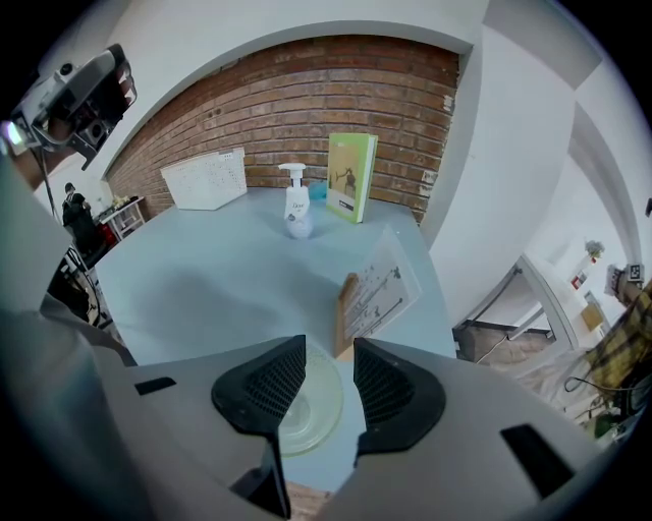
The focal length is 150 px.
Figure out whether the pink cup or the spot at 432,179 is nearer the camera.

Not found.

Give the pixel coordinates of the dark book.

Dark book not visible.

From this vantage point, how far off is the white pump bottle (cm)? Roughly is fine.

31

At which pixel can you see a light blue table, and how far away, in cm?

195,276, 27 centimetres

